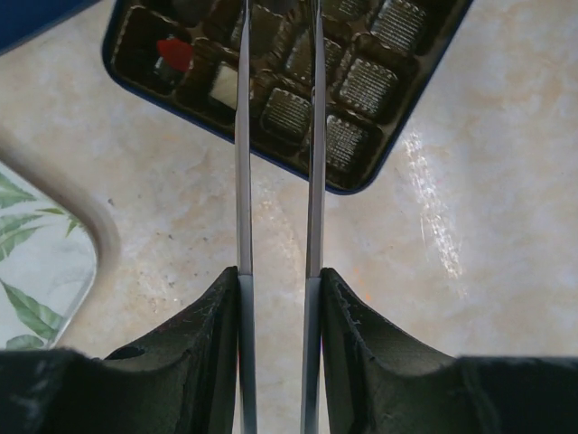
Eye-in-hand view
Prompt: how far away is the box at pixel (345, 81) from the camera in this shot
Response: 0.270 m

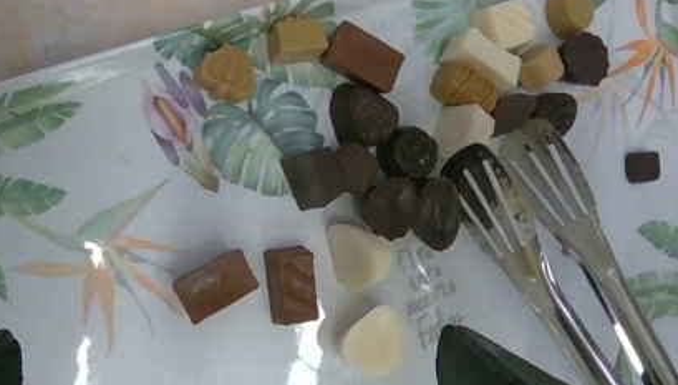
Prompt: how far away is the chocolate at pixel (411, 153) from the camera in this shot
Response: 0.360 m

